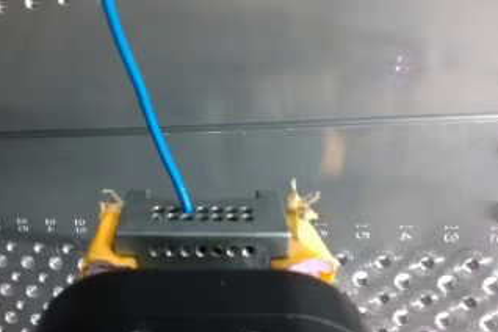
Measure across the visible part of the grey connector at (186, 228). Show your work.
Real size ≈ 4.3 cm
Edge pixels: (118, 228), (287, 228)
Size in the image = 287 − 118 = 169 px
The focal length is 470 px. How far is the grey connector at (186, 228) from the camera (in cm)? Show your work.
Distance from the camera = focal length × real size / size in the image = 470 × 4.3 / 169 = 12.0 cm
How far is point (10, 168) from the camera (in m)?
0.290
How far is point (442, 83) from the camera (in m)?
0.212
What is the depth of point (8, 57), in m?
0.271
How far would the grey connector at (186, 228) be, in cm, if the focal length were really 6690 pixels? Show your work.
Distance from the camera = focal length × real size / size in the image = 6690 × 4.3 / 169 = 170.2 cm
